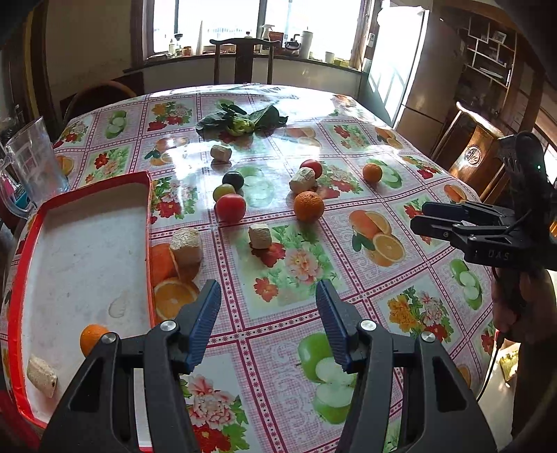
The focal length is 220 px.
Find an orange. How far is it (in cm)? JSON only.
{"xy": [308, 203], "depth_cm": 23.2}
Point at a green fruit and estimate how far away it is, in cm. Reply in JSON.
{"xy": [223, 189], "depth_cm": 24.2}
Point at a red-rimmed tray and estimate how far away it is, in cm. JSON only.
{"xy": [84, 261], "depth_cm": 17.6}
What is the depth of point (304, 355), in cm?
15.3
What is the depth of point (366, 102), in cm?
143.3
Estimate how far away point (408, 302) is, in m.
0.19
